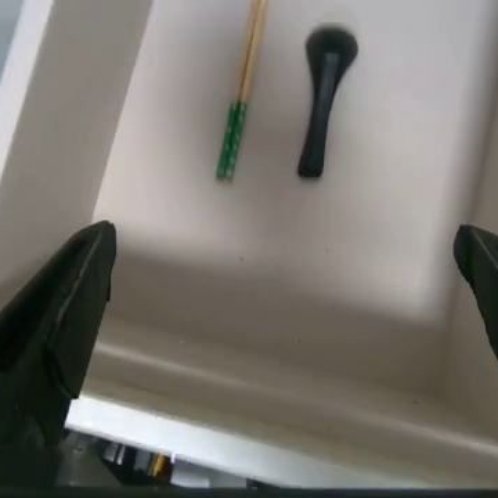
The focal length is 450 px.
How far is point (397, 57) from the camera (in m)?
0.425
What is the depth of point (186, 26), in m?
0.436
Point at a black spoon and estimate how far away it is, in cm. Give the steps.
Pixel: (320, 103)
Edge pixels: (324, 157), (333, 25)
Span in the image = √((333 − 324)² + (157 − 25)²) = 132 px
True span ≈ 12.4 cm
Distance = focal length × true span / span in the image = 450 × 12.4 / 132 = 42.3 cm
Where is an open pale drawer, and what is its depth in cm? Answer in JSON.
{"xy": [396, 237], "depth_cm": 41.5}
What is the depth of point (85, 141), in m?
0.370
